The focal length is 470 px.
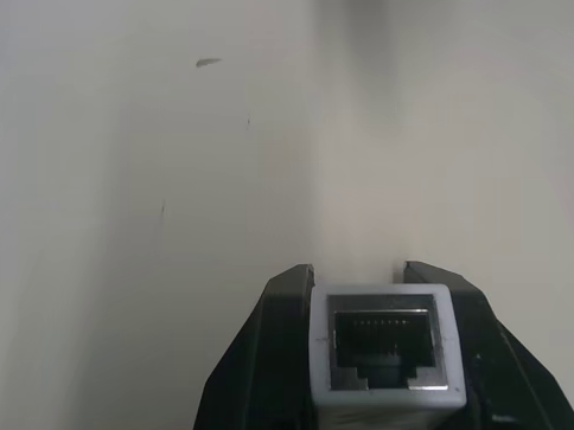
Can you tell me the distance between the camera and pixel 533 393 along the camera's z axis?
57 millimetres

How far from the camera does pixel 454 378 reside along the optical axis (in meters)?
0.062

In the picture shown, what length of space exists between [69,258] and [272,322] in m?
0.057

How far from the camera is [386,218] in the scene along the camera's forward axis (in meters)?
0.108

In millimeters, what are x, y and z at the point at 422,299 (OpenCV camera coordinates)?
(20, 13, 69)

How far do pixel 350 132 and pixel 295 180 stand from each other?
0.019 metres

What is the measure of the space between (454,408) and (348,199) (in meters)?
0.058

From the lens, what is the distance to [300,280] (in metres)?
0.080

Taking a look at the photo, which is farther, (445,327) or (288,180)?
(288,180)

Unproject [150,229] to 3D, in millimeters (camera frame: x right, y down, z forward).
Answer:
(-31, 3, 109)

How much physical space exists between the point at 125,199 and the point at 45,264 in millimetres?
22

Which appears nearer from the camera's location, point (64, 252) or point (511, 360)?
point (511, 360)

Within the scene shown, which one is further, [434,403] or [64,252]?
[64,252]

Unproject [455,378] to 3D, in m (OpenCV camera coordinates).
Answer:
(0.023, 0.023, 0.062)

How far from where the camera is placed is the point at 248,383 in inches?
2.47

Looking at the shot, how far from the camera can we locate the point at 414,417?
0.066 m

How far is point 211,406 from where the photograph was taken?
0.197ft

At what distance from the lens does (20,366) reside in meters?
0.095

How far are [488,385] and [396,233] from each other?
5.1 centimetres

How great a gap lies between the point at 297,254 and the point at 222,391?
47 mm

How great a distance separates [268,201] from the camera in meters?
0.110
